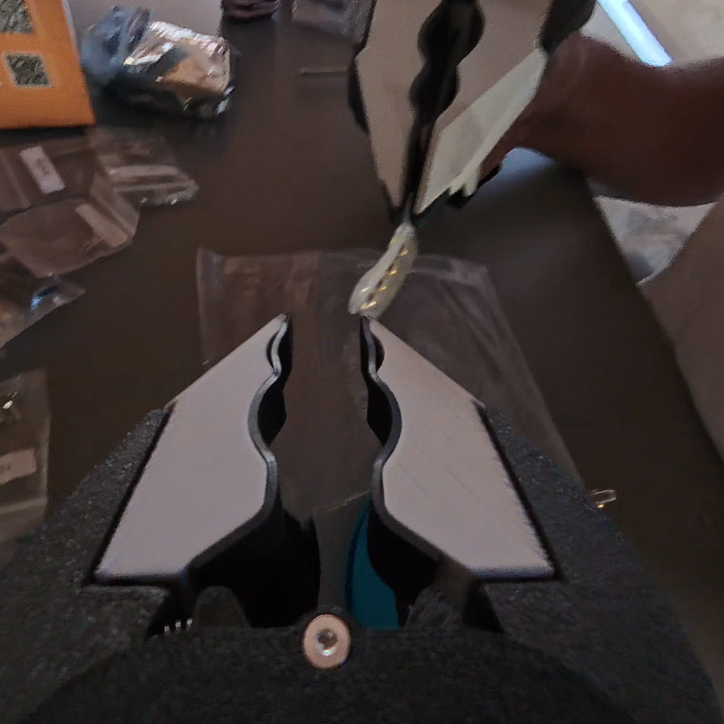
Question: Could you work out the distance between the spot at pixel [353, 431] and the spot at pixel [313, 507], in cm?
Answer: 3.9 cm.

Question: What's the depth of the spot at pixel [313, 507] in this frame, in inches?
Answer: 7.1 in.

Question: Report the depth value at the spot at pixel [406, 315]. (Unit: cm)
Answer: 24.3 cm.

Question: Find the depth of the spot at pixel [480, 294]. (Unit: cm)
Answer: 26.8 cm.

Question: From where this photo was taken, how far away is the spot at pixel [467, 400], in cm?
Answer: 9.9 cm.

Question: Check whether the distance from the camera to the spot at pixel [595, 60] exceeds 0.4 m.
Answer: No.

